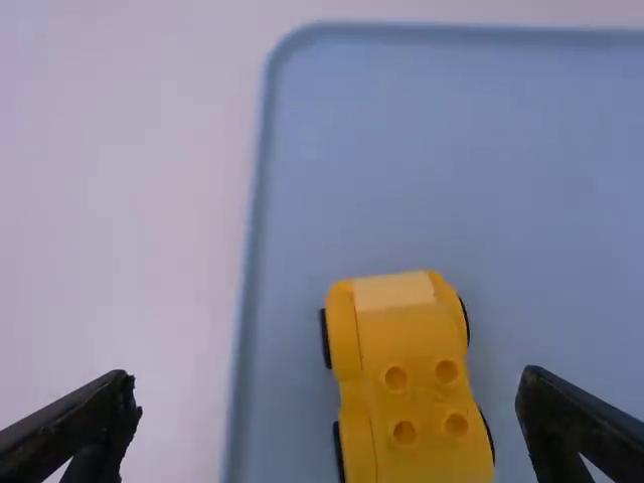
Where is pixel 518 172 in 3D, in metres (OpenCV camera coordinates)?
(0.107, -0.040, 0.215)

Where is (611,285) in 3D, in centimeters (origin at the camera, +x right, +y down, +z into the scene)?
(14.7, 2.0, 19.9)

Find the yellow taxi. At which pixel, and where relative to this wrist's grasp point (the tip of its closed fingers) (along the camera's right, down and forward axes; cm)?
[408,373], offset (2.8, 0.8, 3.8)

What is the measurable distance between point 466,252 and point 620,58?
0.503ft

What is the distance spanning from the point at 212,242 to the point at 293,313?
0.058 meters

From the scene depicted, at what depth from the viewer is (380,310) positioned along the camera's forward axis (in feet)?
0.501

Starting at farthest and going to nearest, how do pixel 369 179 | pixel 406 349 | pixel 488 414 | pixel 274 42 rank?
1. pixel 274 42
2. pixel 369 179
3. pixel 488 414
4. pixel 406 349

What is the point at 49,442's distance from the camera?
0.067 metres

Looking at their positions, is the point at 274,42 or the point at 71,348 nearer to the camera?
the point at 71,348

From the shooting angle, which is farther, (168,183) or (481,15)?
(481,15)

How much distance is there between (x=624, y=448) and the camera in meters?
0.062

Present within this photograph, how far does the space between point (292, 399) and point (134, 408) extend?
0.342ft

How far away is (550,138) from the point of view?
8.62 inches

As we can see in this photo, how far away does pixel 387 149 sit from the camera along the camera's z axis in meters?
0.220

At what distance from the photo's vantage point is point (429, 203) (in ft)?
0.694

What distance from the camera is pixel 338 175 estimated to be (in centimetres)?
21.6

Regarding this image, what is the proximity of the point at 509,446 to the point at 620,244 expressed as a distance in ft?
0.388

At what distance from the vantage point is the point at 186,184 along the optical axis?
219 mm
